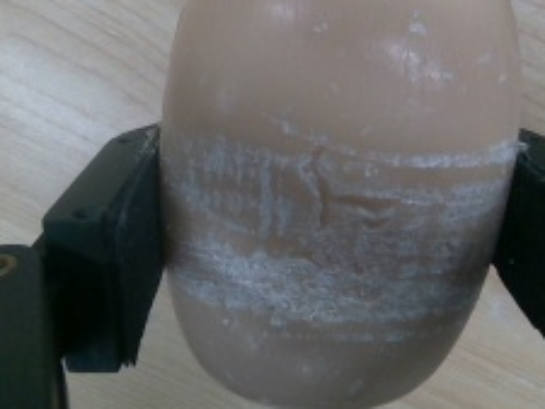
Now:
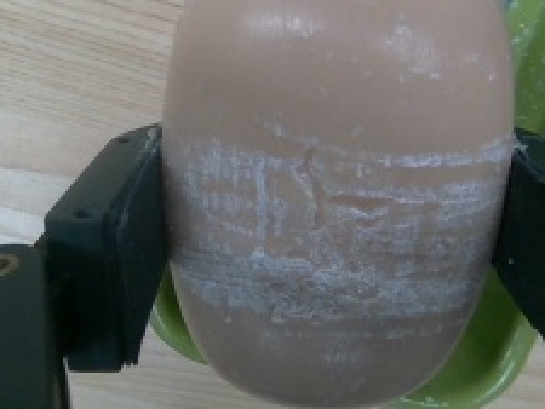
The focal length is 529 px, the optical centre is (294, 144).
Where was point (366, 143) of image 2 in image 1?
moved
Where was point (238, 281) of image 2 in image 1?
moved
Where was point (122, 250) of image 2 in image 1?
on the gripper
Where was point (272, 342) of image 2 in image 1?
moved
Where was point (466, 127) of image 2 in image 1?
moved
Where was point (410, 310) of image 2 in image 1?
moved
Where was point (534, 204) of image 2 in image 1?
on the gripper
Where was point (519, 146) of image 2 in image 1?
on the gripper
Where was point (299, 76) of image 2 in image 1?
moved
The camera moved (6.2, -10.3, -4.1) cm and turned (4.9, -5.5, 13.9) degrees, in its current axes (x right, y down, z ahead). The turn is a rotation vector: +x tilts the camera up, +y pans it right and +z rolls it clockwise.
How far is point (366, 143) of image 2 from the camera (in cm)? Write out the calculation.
In image 1: it moved, so can't triangulate
Estimated depth ≈ 7.1 cm
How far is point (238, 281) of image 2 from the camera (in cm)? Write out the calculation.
In image 1: it moved, so can't triangulate
Estimated depth ≈ 8.0 cm
